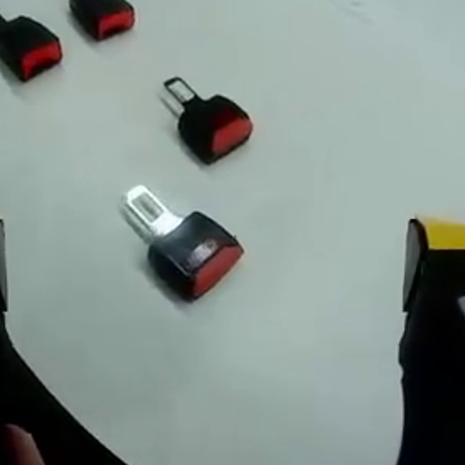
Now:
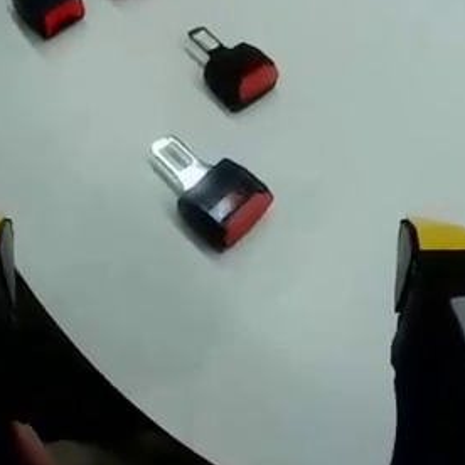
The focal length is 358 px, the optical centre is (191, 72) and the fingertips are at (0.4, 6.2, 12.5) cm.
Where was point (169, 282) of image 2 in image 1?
[138, 328]
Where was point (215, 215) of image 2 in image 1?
[185, 266]
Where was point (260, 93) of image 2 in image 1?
[233, 146]
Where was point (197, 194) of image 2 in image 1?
[168, 245]
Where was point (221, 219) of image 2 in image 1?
[190, 271]
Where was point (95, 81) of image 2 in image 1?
[70, 127]
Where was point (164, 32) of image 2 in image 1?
[140, 80]
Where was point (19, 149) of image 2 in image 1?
out of view
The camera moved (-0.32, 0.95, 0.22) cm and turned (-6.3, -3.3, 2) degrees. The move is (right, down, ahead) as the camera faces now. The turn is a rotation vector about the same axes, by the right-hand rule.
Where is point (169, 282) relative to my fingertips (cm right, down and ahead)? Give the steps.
In image 1: (138, 328)
Lens distortion: too large to triangulate
Depth ≈ 19.8 cm
Right of the camera ≈ -1.4 cm
Down from the camera ≈ 13.3 cm
Offset = (right, down, depth) - fingertips = (-1.4, 13.3, 19.8) - (0.4, 6.2, 12.5) = (-1.8, 7.1, 7.3) cm
Between the fingers? no
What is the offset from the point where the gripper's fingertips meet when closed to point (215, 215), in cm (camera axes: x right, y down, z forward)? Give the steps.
In image 1: (185, 266)
Lens distortion: too large to triangulate
Depth ≈ 20.8 cm
Right of the camera ≈ 1.5 cm
Down from the camera ≈ 8.8 cm
Offset = (right, down, depth) - fingertips = (1.5, 8.8, 20.8) - (0.4, 6.2, 12.5) = (1.1, 2.6, 8.3) cm
Between the fingers? no
